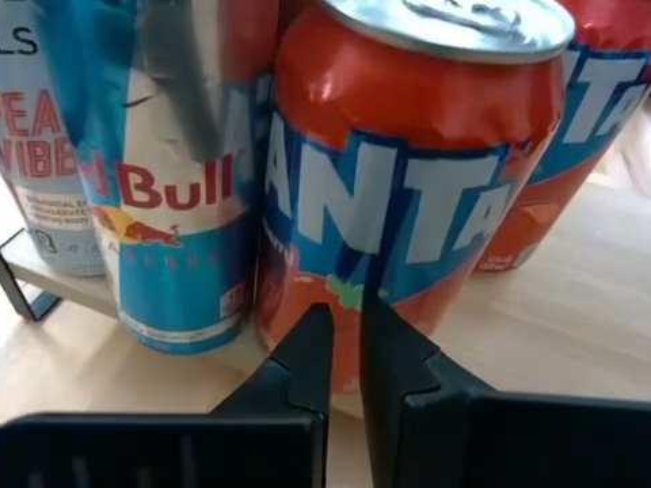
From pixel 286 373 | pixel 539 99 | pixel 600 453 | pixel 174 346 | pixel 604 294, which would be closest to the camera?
pixel 600 453

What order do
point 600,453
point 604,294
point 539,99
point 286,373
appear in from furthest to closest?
point 604,294, point 539,99, point 286,373, point 600,453

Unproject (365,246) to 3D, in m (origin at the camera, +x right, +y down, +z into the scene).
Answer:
(0.009, 0.000, 0.105)

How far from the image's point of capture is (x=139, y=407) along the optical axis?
0.19 m

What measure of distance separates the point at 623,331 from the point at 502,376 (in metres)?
0.07

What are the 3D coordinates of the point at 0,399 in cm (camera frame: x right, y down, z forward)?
(-14.3, 6.9, 18.1)

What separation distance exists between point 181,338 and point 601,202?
26.3 centimetres

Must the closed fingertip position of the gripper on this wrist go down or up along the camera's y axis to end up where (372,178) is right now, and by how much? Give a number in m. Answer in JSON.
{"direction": "up", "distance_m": 0.034}

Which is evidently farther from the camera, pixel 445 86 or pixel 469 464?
pixel 445 86

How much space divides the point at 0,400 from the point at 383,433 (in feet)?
0.62

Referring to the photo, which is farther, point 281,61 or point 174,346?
point 174,346

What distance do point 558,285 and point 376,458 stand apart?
179mm

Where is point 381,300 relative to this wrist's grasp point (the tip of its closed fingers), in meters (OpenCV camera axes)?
(0.012, -0.007, -0.004)

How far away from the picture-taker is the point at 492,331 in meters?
0.20

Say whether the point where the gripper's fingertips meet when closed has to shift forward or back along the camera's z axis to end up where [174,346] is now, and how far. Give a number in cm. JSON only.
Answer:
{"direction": "forward", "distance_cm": 4.6}

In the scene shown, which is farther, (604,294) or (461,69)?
(604,294)

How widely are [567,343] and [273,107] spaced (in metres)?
0.17

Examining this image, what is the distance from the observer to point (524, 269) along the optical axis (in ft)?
0.75

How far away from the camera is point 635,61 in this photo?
142 mm

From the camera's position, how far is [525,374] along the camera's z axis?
0.18 m

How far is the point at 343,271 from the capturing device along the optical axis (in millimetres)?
112

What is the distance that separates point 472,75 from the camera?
83 millimetres

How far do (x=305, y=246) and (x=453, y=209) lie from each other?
37mm

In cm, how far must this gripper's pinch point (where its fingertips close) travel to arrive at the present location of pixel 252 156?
4.8

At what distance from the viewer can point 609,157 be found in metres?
0.41

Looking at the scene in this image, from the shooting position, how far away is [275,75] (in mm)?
100

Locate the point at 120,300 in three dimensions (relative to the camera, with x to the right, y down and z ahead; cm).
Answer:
(-7.2, 2.0, 14.7)
